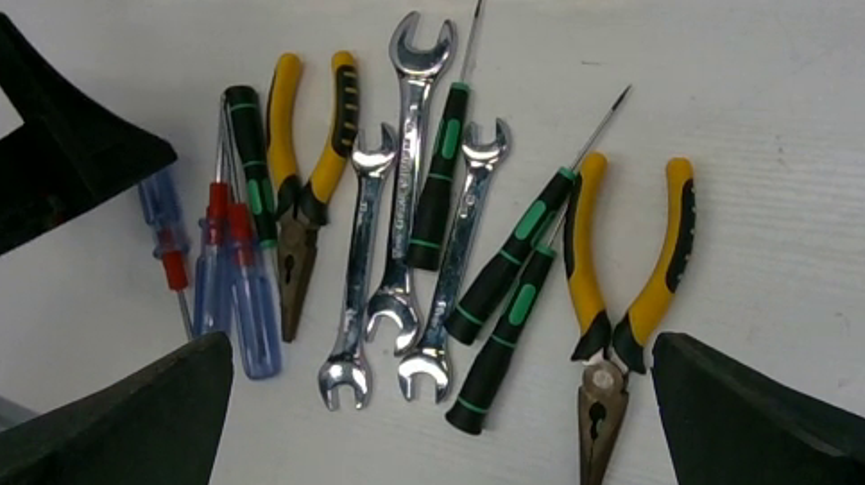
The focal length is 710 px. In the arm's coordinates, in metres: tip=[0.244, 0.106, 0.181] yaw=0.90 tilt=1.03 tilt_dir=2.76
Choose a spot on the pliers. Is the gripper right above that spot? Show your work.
Pliers: at (611, 351)
Spot straight below the gripper: (625, 337)
Offset right in the picture ≈ -0.008 m
Offset up in the picture ≈ -0.006 m
Picture right, in the arm's axes = (cos(yaw), sin(yaw)) = (cos(0.90), sin(0.90)) = (0.622, 0.783)
Picture up, in the arm's axes = (-sin(yaw), cos(yaw)) = (-0.783, 0.622)
Move = offset right · picture right + offset up · picture up = -0.008 · (0.622, 0.783) + (-0.006) · (-0.783, 0.622) = (0.000, -0.010) m
Target = tip + move = (0.244, 0.106) + (0.000, -0.010) = (0.244, 0.096) m
Distance to move = √(0.000² + (-0.010)²) = 0.010 m
Lined up (within 0.02 m)? 0.010 < 0.02, so yes
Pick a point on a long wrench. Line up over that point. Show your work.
Long wrench: at (416, 67)
Spot straight below the gripper: (625, 337)
Offset right in the picture ≈ -0.105 m
Offset up in the picture ≈ 0.145 m
Picture right, in the arm's axes = (cos(yaw), sin(yaw)) = (cos(0.90), sin(0.90)) = (0.622, 0.783)
Picture up, in the arm's axes = (-sin(yaw), cos(yaw)) = (-0.783, 0.622)
Move = offset right · picture right + offset up · picture up = -0.105 · (0.622, 0.783) + 0.145 · (-0.783, 0.622) = (-0.179, 0.008) m
Target = tip + move = (0.244, 0.106) + (-0.179, 0.008) = (0.065, 0.114) m
Distance to move = √((-0.179)² + 0.008²) = 0.179 m
Lined up already (within 0.02 m)? 0.179 ≥ 0.02, so no
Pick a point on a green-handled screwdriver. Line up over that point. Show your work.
Green-handled screwdriver: at (488, 289)
Spot straight below the gripper: (625, 337)
Offset right in the picture ≈ -0.065 m
Offset up in the picture ≈ 0.024 m
Picture right, in the arm's axes = (cos(yaw), sin(yaw)) = (cos(0.90), sin(0.90)) = (0.622, 0.783)
Picture up, in the arm's axes = (-sin(yaw), cos(yaw)) = (-0.783, 0.622)
Move = offset right · picture right + offset up · picture up = -0.065 · (0.622, 0.783) + 0.024 · (-0.783, 0.622) = (-0.059, -0.036) m
Target = tip + move = (0.244, 0.106) + (-0.059, -0.036) = (0.185, 0.070) m
Distance to move = √((-0.059)² + (-0.036)²) = 0.069 m
Lined up already (within 0.02 m)? 0.069 ≥ 0.02, so no
